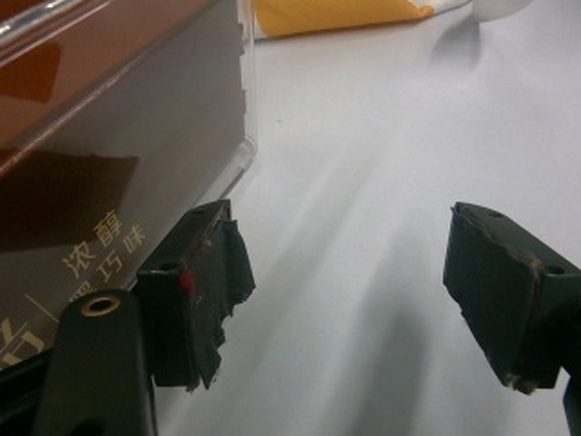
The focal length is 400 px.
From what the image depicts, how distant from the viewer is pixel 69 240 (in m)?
0.081

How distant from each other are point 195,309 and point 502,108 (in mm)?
165

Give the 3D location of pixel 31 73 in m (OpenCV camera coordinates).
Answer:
(-0.040, -0.022, 0.062)

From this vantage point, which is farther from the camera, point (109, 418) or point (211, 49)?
point (211, 49)

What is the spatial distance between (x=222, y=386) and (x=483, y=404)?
0.069m

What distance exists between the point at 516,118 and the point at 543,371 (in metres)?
0.136

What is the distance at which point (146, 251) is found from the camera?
0.104 metres

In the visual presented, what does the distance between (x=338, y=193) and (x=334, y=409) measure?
71mm

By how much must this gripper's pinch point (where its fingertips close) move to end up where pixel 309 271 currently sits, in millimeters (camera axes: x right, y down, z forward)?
(-8, 15, 12)

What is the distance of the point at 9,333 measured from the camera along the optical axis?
0.248ft

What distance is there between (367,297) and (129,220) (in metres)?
0.070

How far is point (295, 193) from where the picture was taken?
141 mm

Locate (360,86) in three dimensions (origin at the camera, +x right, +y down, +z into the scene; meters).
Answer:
(0.032, -0.059, 0.177)

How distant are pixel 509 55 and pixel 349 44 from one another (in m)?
0.082

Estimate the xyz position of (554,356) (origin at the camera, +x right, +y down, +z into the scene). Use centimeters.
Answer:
(4.5, 2.4, 6.5)

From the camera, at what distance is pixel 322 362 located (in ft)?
0.352

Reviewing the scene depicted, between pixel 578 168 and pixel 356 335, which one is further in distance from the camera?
pixel 578 168

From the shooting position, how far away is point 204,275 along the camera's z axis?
0.247ft

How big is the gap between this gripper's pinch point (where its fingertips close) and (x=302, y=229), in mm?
23

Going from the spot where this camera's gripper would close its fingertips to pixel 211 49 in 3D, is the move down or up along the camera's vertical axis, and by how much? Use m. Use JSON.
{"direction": "up", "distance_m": 0.046}

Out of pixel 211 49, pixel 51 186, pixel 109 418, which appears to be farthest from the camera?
pixel 211 49

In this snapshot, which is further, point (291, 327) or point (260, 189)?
point (260, 189)

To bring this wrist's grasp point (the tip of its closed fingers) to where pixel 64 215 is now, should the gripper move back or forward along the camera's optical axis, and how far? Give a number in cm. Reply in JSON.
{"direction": "back", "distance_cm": 3.3}

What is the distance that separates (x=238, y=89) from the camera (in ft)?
0.402

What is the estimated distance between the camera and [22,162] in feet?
0.217

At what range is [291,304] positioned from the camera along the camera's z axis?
117mm

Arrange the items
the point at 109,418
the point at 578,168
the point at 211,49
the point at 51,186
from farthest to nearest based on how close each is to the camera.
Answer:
the point at 578,168 → the point at 211,49 → the point at 51,186 → the point at 109,418
